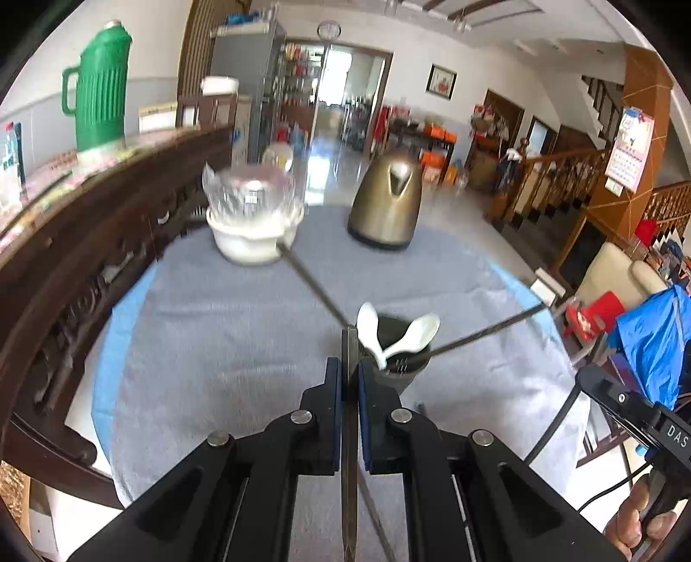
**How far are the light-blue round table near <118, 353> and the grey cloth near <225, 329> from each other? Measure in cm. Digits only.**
17.1

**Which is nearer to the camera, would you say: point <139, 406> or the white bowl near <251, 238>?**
point <139, 406>

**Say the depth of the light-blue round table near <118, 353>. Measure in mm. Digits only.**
263

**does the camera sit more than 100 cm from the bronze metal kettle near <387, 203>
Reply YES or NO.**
NO

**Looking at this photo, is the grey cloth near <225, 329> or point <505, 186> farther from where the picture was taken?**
point <505, 186>

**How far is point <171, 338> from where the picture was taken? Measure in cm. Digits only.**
31.1

